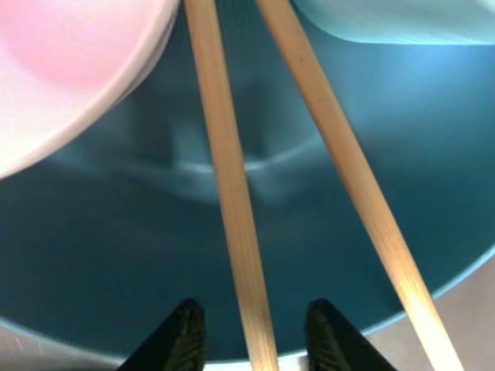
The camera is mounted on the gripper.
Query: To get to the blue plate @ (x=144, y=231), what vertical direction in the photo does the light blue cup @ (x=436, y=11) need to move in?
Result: down
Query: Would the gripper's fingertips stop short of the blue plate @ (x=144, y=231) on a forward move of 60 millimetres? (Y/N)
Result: N.
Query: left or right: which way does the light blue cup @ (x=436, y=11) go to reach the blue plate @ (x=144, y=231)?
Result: left
